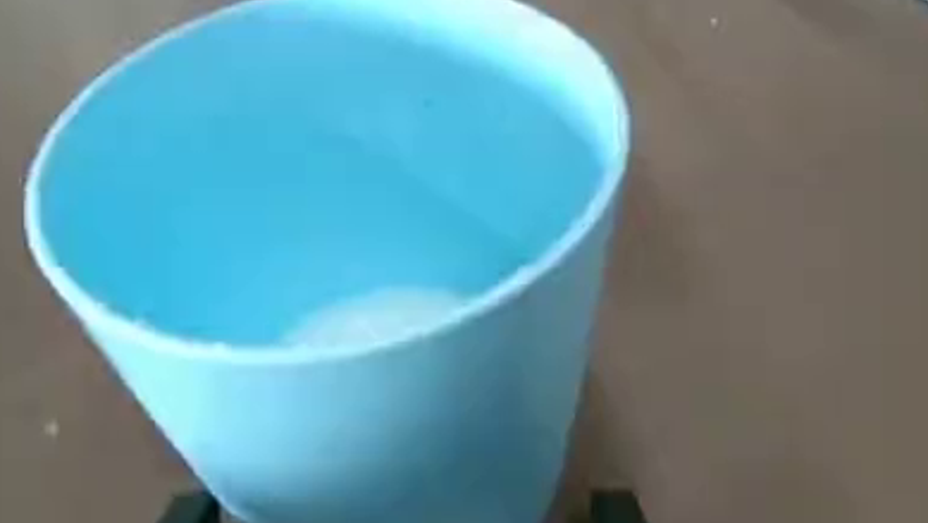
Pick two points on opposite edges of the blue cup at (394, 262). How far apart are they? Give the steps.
Physical span ≈ 8.9 cm
Endpoints: (210, 15), (557, 482)
Span in the image = √((557 − 210)² + (482 − 15)²) = 582 px
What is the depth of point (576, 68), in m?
0.125
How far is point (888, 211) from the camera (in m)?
0.218
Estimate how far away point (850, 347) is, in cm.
18.9
